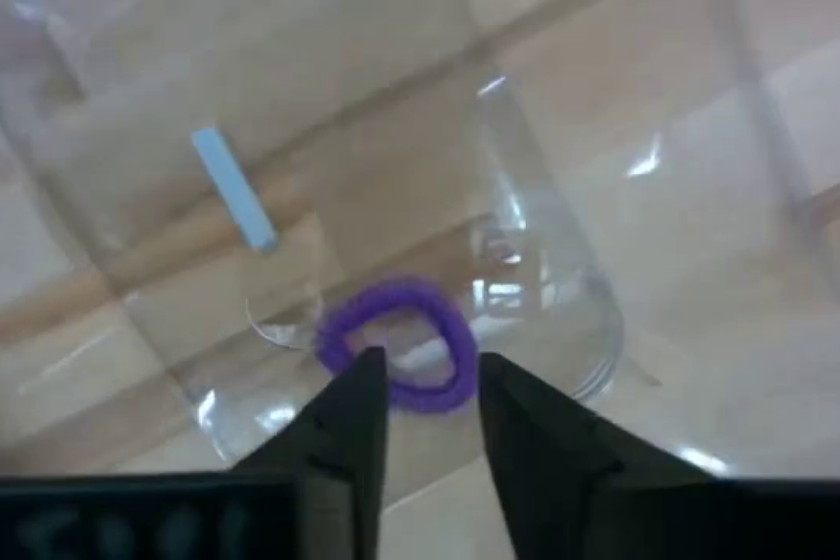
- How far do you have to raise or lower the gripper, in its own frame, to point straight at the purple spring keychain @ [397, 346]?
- 25 mm down
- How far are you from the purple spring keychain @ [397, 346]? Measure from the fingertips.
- 67 mm
